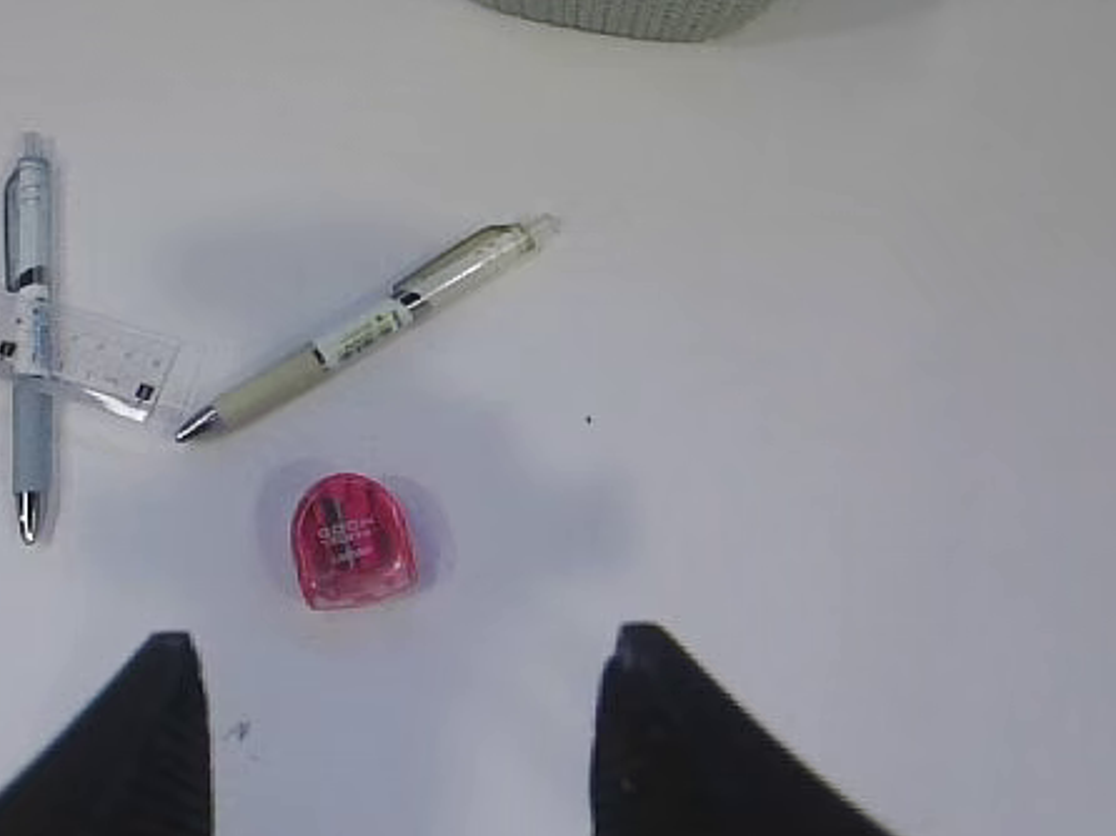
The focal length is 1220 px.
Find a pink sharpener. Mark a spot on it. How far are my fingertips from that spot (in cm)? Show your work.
Where the fingertips would meet: pixel (393, 663), depth ≈ 12.1 cm
Pink sharpener: pixel (351, 541), depth ≈ 37.8 cm
Ahead = object depth - fingertip depth = 37.8 - 12.1 = 25.7 cm
Right of the fingertips ≈ -1.5 cm
Down from the fingertips ≈ 1.7 cm
Straight-line distance = sqrt(ahead^2 + right^2 + down^2) = sqrt(25.7^2 + (-1.5)^2 + 1.7^2) = 25.8 cm
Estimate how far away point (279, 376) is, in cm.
40.7
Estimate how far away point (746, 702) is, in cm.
37.7
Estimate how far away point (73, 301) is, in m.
0.428
